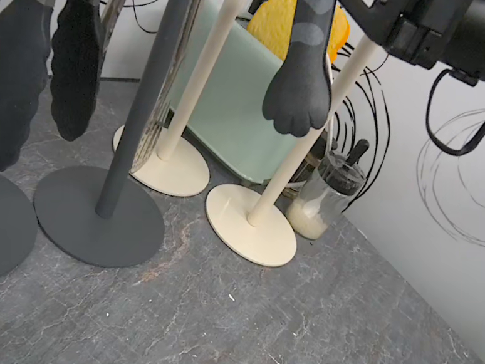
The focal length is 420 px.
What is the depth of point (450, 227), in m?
0.67
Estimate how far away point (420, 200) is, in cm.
69.2
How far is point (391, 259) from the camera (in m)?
0.74
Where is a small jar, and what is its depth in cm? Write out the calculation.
Pixel: (336, 180)
Endpoints: (305, 183), (343, 209)
Apparent size = √((343 - 305)² + (209 - 183)²) = 46 px
Physical size ≈ 6.2 cm
Depth = focal length × physical size / apparent size = 420 × 6.2 / 46 = 56.6 cm
